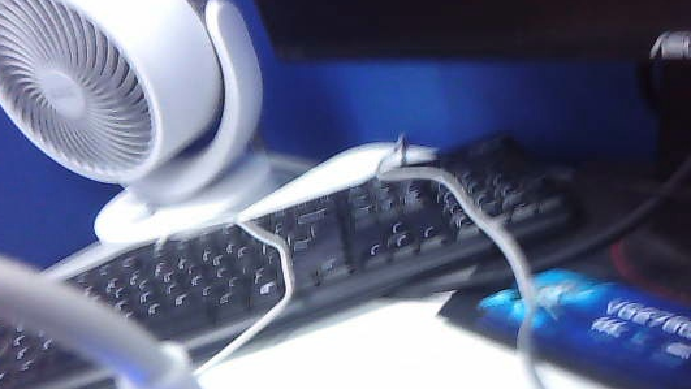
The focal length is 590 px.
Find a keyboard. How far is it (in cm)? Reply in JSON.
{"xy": [371, 237], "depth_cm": 39.8}
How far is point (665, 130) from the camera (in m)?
0.303
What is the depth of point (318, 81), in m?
0.632
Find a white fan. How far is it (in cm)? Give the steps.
Pixel: (120, 70)
Endpoints: (8, 114), (261, 86)
Apparent span = √((261 - 8)² + (114 - 86)²) = 255 px
Actual span ≈ 24.1 cm
Depth = focal length × actual span / apparent span = 590 × 24.1 / 255 = 55.8 cm
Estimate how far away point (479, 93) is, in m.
0.500
